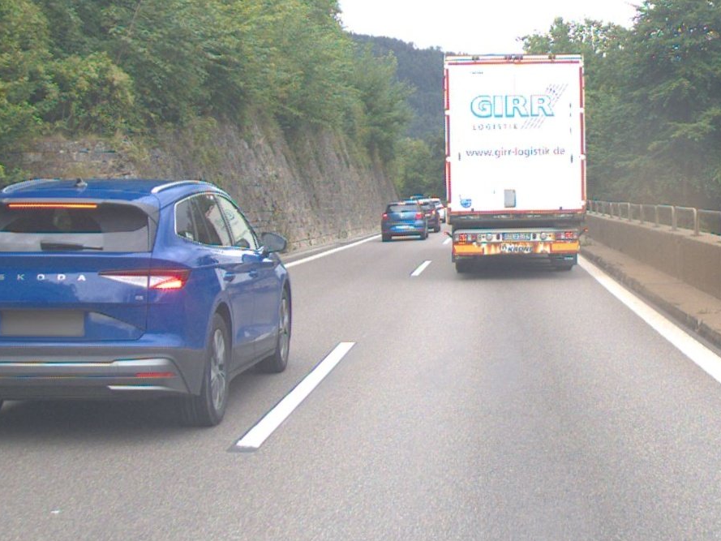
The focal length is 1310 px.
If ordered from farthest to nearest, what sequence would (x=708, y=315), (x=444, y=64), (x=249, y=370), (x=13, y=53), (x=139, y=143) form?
(x=139, y=143)
(x=13, y=53)
(x=444, y=64)
(x=708, y=315)
(x=249, y=370)

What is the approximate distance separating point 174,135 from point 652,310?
51.0ft

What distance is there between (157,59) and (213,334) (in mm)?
19243

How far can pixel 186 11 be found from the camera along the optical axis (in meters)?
28.4

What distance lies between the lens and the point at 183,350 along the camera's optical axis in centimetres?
786

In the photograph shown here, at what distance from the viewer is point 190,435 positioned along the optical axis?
7.88m

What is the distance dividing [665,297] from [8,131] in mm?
12233

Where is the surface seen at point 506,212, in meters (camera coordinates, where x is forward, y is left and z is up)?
(23.08, -2.58, 0.97)

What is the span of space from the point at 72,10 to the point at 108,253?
2018 centimetres

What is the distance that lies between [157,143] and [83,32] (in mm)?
2965

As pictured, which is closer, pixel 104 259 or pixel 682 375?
pixel 104 259

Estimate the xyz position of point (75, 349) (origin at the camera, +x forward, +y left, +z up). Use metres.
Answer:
(7.25, 1.51, -0.39)

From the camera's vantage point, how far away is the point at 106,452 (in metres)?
8.18

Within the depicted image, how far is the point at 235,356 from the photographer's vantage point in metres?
9.28

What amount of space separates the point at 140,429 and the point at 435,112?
52.8 feet

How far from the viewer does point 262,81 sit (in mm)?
35323

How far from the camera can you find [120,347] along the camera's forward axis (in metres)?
7.31

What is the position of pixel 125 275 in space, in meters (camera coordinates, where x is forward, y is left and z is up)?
(7.35, 1.27, -0.02)

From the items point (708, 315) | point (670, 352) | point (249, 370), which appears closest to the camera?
point (249, 370)

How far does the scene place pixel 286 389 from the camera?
10670mm

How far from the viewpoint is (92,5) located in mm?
27046

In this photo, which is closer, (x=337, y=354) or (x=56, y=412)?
(x=56, y=412)
